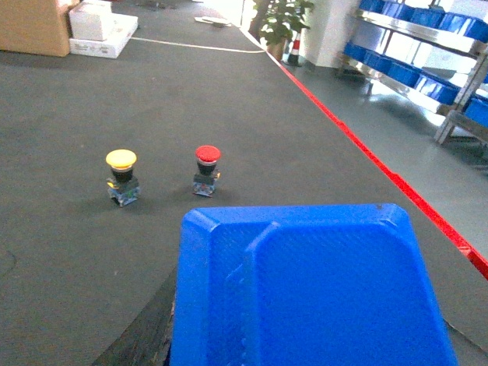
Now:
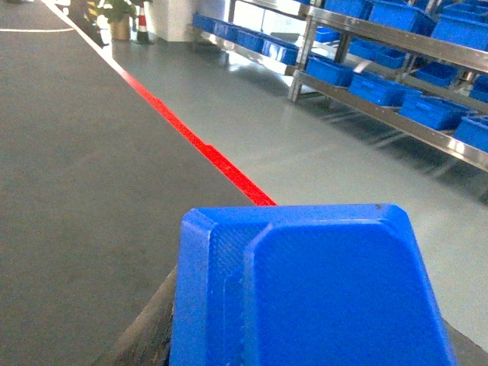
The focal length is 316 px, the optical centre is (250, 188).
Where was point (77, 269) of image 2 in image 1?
hidden
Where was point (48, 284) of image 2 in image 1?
hidden
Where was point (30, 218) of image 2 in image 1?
[262, 202]
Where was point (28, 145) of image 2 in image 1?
[248, 143]
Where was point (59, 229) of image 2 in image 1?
hidden
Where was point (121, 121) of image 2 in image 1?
[313, 136]
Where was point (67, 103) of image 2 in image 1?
[269, 113]
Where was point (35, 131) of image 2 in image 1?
[251, 133]
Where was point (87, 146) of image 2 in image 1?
[291, 153]
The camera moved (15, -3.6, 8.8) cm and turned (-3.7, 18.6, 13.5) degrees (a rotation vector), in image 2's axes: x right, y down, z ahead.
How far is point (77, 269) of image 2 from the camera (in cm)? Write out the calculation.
Match in image 1: hidden, so can't triangulate
Depth by eye ≈ 37.3 cm
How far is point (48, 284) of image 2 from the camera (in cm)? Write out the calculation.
Match in image 1: hidden, so can't triangulate
Depth by eye ≈ 35.1 cm
